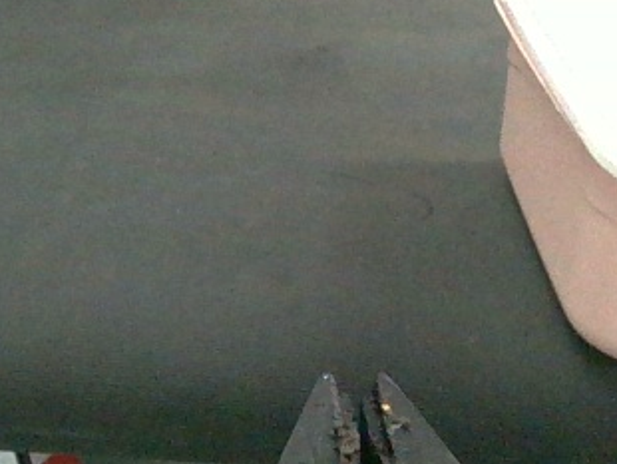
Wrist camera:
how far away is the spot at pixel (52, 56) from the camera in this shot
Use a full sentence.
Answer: The spot at pixel (52, 56) is at a depth of 89.5 cm.
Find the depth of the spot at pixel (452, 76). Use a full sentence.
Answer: From the lens, the spot at pixel (452, 76) is about 88.2 cm away.
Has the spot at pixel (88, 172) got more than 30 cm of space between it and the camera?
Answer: yes
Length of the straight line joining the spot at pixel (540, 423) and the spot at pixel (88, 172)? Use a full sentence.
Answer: Measured point to point, the spot at pixel (540, 423) and the spot at pixel (88, 172) are 40.0 cm apart.
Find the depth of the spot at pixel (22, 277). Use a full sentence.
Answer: From the viewpoint of this photo, the spot at pixel (22, 277) is 52.1 cm away.
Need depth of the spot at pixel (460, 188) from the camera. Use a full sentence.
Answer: The camera sees the spot at pixel (460, 188) at a depth of 65.3 cm.
